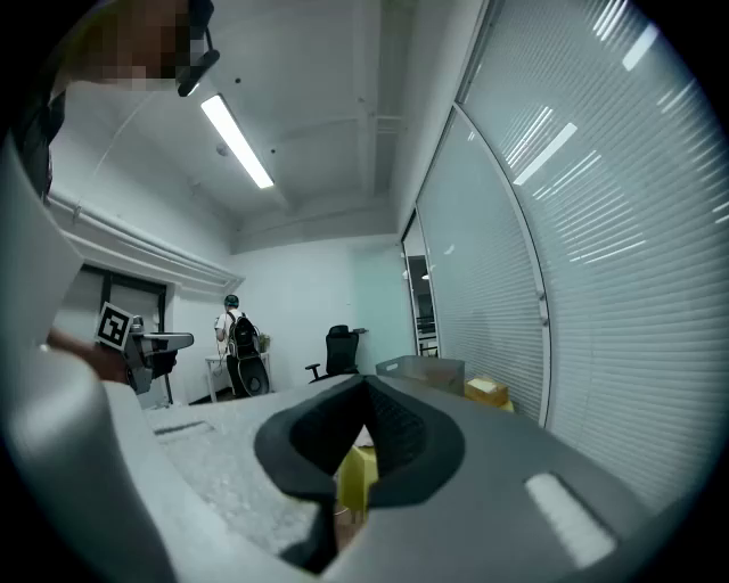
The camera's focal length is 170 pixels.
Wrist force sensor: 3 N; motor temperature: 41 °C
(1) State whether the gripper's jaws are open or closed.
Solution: Slightly open, with a narrow gap
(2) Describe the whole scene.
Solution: A wide fisheye view shows a white-walled room with a long ceiling light and glass panels with blinds along the right. A person wearing a black backpack stands in the background near a white table, with a black office chair to their right. Dark gripper jaws fill the lower middle, and part of another person with a blurred face appears at the upper left.
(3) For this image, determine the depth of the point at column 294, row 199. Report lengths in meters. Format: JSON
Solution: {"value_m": 3.10}
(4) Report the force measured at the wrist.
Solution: The wrist force sensor reads 3 N.
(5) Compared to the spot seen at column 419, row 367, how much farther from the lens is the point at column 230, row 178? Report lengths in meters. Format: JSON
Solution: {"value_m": 1.26}
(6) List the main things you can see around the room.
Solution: Office chair, person with backpack, ceiling light, blinds, grey bin, cardboard box, handheld device with square marker
